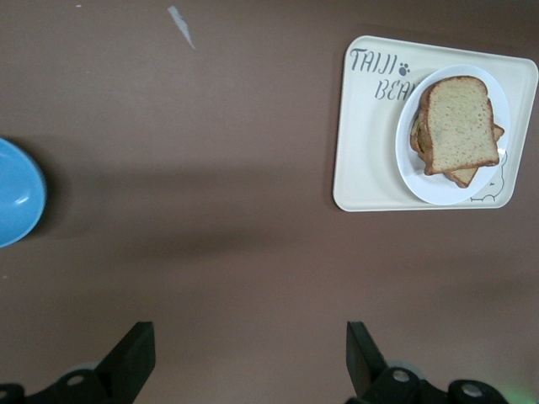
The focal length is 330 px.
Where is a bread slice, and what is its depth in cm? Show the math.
Pixel: (456, 122)
Endpoints: (447, 78), (462, 168)
Apparent span = √((462 - 447)² + (168 - 78)²) = 91 px
True span ≈ 13.5 cm
Distance = focal length × true span / apparent span = 330 × 13.5 / 91 = 49.0 cm
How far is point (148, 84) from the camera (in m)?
0.414
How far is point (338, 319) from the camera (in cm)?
58.7
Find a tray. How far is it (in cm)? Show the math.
Pixel: (384, 69)
Endpoints: (421, 209), (444, 47)
Apparent span = √((444 - 421)² + (209 - 47)²) = 164 px
True span ≈ 26.5 cm
Distance = focal length × true span / apparent span = 330 × 26.5 / 164 = 53.3 cm
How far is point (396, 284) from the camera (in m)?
0.604
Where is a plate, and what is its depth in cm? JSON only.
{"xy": [436, 189], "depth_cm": 57.4}
